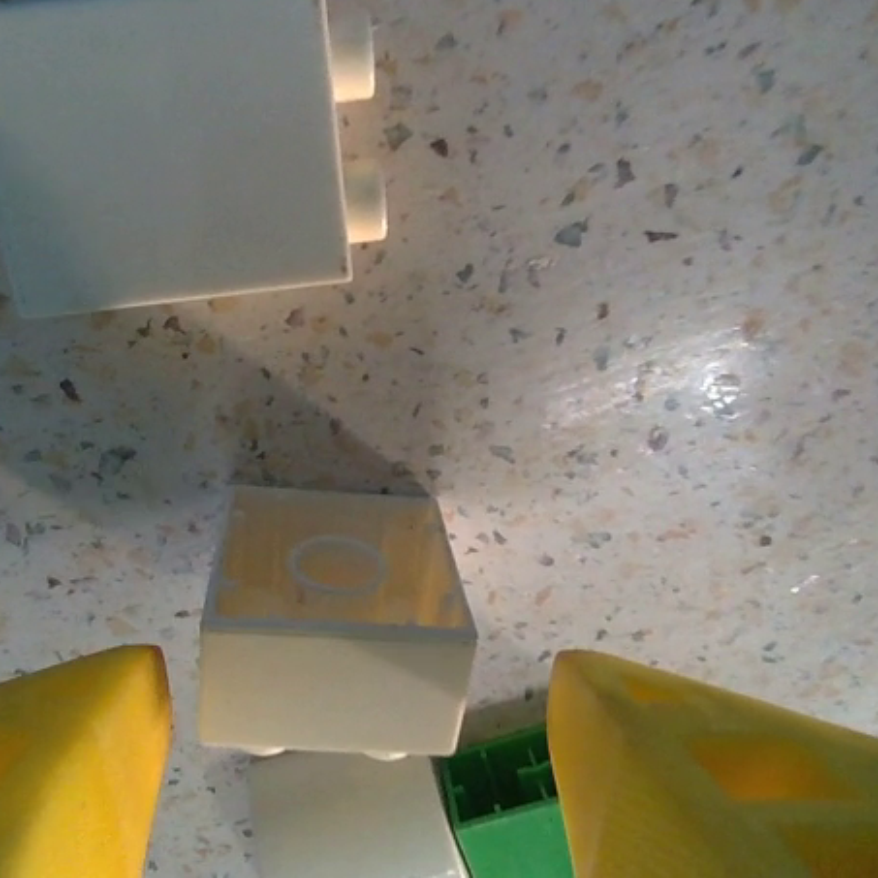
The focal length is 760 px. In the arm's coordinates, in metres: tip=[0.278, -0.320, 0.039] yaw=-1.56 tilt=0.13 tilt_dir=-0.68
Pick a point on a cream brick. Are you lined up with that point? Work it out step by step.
Cream brick: at (338, 646)
Where the gripper would land: (357, 688)
Error right in the image ≈ -0.002 m
Error up in the image ≈ 0.010 m
Image right, in the arm's axes = (cos(yaw), sin(yaw)) = (cos(-1.56), sin(-1.56)) = (0.011, -1.000)
Image up, in the arm's axes = (-sin(yaw), cos(yaw)) = (1.000, 0.011)
Move = error right × image right + error up × image up = -0.002 × (0.011, -1.000) + 0.010 × (1.000, 0.011) = (0.010, 0.002) m
Goal = tip + move = (0.278, -0.320) + (0.010, 0.002) = (0.288, -0.318) m
Length of the move = √(0.010² + 0.002²) = 0.010 m
Lined up (within 0.02 m)? 0.010 < 0.02, so yes
